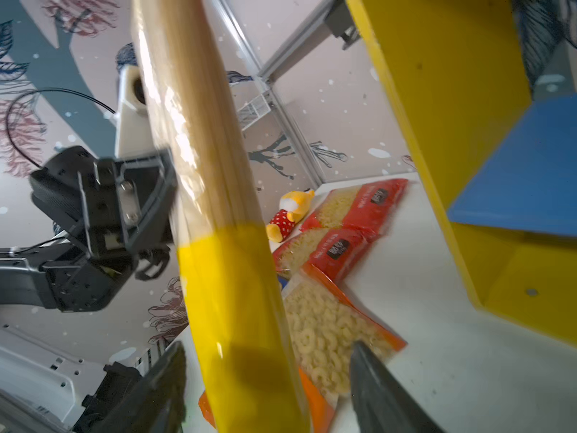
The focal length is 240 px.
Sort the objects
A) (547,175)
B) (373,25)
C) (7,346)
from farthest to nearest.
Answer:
(7,346) > (547,175) > (373,25)

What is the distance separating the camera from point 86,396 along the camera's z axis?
0.32 metres

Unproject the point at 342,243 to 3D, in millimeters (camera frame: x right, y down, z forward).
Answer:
(103, 50, 493)

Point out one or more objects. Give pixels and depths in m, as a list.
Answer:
- pack [223, 262]: 0.103 m

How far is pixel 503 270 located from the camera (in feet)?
1.06

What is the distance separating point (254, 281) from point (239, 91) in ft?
2.67

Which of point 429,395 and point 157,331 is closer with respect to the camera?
point 429,395

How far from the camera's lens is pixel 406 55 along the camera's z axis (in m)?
0.22

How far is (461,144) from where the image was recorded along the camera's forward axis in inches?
10.31

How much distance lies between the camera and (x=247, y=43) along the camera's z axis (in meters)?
0.77

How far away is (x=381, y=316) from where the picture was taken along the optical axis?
0.38 m

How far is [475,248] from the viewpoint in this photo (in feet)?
0.95

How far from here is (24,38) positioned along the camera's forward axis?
508 mm

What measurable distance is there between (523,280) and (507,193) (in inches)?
5.25

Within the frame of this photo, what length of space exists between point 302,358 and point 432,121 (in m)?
0.29

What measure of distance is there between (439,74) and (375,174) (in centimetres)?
55.4

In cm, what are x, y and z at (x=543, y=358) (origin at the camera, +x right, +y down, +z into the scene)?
(23.9, 12.5, 25.3)

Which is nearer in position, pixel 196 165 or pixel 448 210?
pixel 196 165
